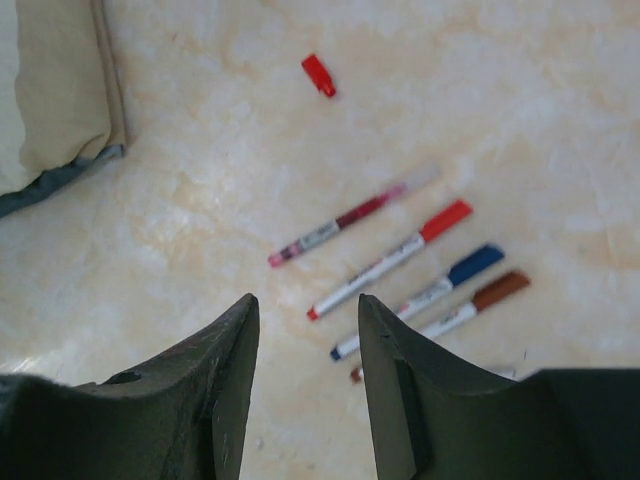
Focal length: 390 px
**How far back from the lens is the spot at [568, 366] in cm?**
approximately 26.9 cm

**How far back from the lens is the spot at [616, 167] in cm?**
approximately 27.0 cm

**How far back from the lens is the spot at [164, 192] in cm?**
approximately 31.9 cm

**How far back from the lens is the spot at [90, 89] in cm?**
approximately 29.7 cm

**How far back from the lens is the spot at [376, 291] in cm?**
approximately 29.1 cm

